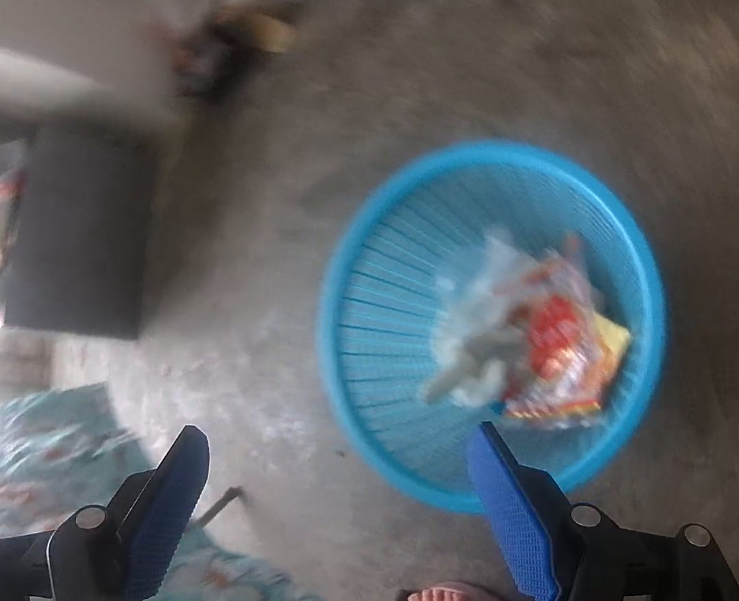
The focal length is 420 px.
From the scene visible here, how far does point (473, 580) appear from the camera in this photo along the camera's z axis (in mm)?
452

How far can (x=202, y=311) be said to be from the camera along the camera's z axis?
34.41 inches

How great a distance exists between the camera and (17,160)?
902mm

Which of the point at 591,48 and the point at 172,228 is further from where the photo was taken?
the point at 172,228

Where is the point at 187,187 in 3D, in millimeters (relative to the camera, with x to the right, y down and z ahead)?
(-470, -300, 1002)

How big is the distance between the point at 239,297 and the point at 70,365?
1371 mm

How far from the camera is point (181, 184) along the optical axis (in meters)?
1.026

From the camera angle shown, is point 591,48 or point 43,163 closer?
point 591,48

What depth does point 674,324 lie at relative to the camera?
0.367 meters

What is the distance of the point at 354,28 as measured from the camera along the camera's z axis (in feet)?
2.332

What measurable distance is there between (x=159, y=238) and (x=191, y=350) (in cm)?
38.2

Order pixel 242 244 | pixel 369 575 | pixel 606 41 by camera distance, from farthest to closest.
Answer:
pixel 242 244 > pixel 369 575 > pixel 606 41

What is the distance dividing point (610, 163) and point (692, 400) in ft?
0.931

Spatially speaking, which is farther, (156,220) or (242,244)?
(156,220)

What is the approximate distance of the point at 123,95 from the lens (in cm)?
93.9

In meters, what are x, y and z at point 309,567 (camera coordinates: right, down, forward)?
(-0.097, 0.454, 0.612)

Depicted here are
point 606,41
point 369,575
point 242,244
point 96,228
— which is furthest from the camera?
point 96,228

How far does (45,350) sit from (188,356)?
1.786 metres

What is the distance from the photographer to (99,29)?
831 millimetres

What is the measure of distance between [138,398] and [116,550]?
1.178m

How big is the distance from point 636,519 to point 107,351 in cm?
149.5

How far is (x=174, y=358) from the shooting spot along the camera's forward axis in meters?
0.933

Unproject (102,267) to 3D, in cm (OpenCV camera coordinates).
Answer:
(-75.1, -10.5, 102.3)
